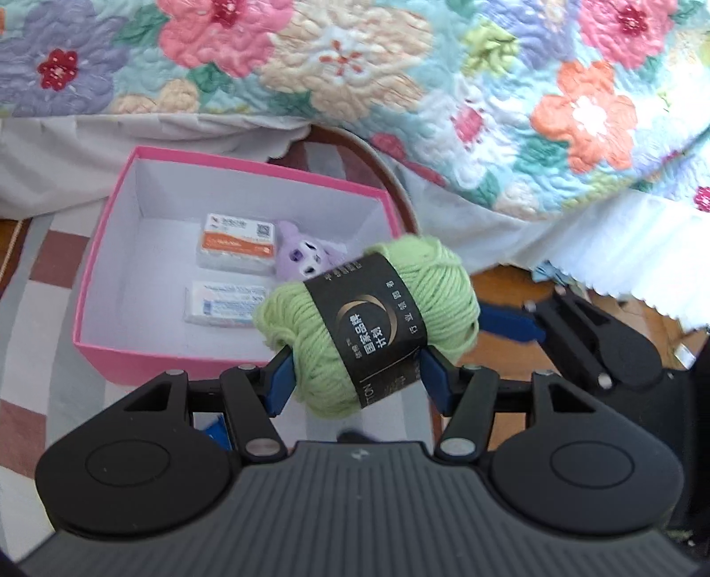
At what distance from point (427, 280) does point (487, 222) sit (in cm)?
31.3

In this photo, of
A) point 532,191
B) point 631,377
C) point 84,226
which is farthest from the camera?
point 532,191

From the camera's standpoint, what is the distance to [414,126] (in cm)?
31.1

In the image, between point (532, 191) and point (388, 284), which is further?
point (532, 191)

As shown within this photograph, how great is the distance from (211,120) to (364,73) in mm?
183

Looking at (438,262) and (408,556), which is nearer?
(408,556)

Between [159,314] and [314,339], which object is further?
[159,314]

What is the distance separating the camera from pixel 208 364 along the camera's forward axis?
20.0cm

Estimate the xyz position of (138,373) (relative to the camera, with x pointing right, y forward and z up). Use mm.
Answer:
(-170, 207, -76)

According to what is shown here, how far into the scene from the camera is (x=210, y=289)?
1.022ft

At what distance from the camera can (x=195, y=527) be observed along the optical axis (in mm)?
38

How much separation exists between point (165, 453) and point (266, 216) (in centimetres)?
34.5

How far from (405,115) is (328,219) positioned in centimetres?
15.8

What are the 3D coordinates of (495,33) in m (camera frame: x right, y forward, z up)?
(0.134, 0.239, 0.235)

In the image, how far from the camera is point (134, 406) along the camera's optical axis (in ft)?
0.225

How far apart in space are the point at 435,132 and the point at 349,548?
34.7 cm

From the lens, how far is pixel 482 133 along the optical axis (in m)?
0.340

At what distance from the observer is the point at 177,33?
237 mm

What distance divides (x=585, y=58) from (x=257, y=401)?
465mm

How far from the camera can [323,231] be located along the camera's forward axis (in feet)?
1.365

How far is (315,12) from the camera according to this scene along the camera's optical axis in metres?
0.217

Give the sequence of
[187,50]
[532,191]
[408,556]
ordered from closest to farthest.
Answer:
[408,556] < [187,50] < [532,191]

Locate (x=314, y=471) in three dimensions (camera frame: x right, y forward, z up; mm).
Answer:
(-8, 55, -37)
